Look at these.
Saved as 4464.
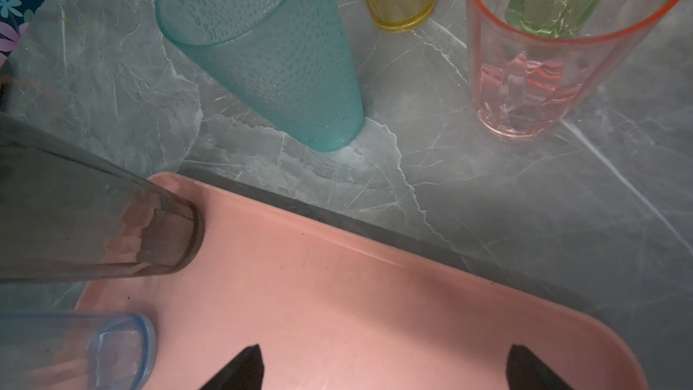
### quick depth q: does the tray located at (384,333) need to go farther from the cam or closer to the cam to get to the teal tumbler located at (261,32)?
closer

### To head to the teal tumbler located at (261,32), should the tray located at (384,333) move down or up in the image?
up

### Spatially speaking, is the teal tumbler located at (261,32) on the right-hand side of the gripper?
no

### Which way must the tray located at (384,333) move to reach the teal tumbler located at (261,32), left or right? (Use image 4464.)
left

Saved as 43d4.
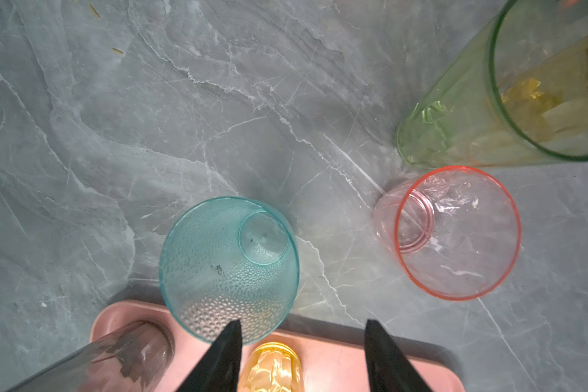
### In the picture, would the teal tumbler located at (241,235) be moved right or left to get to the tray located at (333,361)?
right

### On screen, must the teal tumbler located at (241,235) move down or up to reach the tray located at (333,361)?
down

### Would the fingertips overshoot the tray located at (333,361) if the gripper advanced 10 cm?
yes

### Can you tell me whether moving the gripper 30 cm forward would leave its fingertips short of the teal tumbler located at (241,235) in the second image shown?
no

